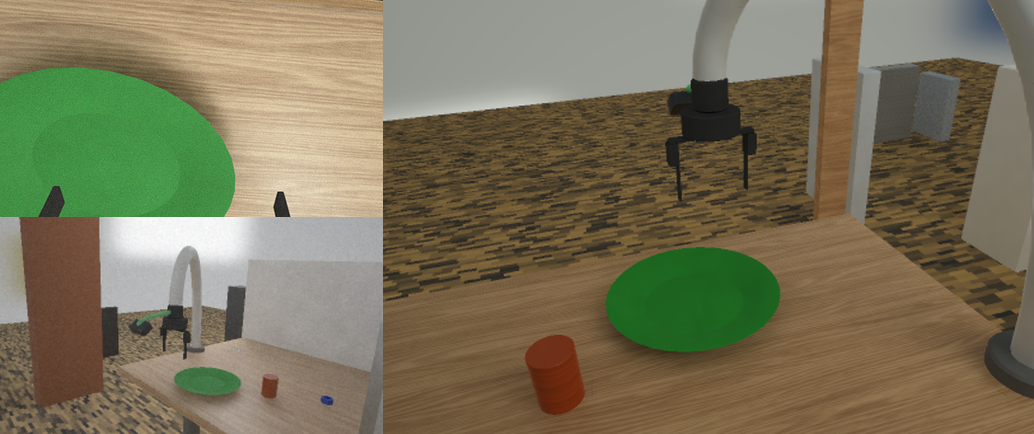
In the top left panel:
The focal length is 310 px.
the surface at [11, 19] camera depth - 22.0cm.
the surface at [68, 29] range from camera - 22.2cm.
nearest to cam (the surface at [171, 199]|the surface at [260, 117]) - The surface at [260, 117].
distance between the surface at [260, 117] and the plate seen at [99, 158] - 14.8cm.
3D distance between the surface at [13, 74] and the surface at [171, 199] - 17.9cm.
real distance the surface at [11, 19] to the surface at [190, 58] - 12.5cm.
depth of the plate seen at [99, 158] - 28.6cm.
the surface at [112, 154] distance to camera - 28.3cm.
